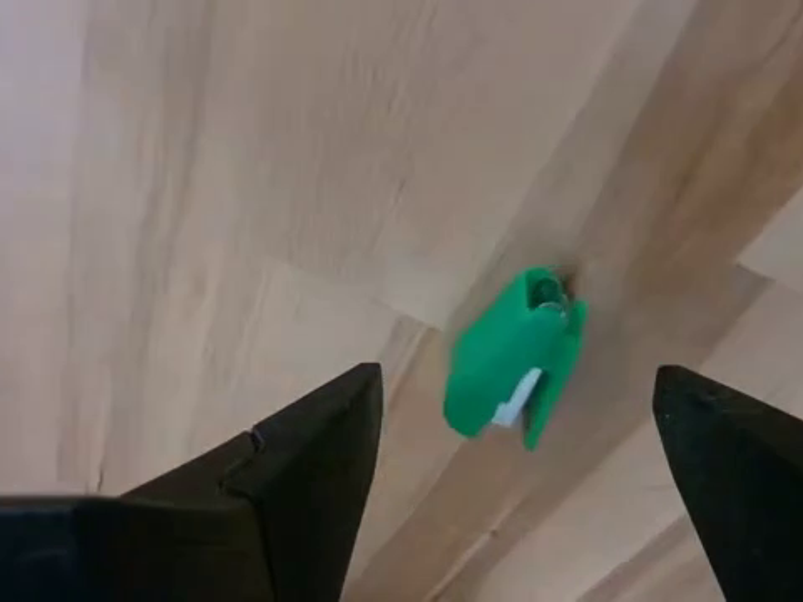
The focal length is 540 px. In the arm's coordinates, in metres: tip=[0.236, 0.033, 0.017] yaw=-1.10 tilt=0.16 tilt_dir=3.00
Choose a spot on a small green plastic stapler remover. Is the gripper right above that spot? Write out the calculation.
Small green plastic stapler remover: at (514, 360)
Where the gripper would land: (522, 386)
Offset right in the picture ≈ -0.002 m
Offset up in the picture ≈ 0.007 m
Picture right, in the arm's axes = (cos(yaw), sin(yaw)) = (cos(-1.10), sin(-1.10)) = (0.454, -0.891)
Picture up, in the arm's axes = (-sin(yaw), cos(yaw)) = (0.891, 0.454)
Move = offset right * picture right + offset up * picture up = -0.002 * (0.454, -0.891) + 0.007 * (0.891, 0.454) = (0.005, 0.005) m
Target = tip + move = (0.236, 0.033) + (0.005, 0.005) = (0.241, 0.038) m
Length of the move = sqrt(0.005^2 + 0.005^2) = 0.007 m
Lined up (within 0.02 m)? 0.007 < 0.02, so yes
